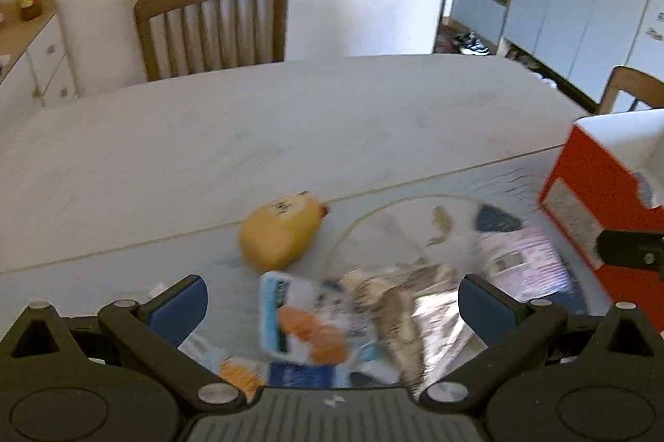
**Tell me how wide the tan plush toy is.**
About 50 millimetres across.

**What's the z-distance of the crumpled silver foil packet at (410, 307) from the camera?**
The camera is 249 millimetres from the crumpled silver foil packet at (410, 307).

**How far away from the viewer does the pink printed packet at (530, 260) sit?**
Roughly 281 millimetres.

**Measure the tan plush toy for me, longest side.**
76 millimetres or so.

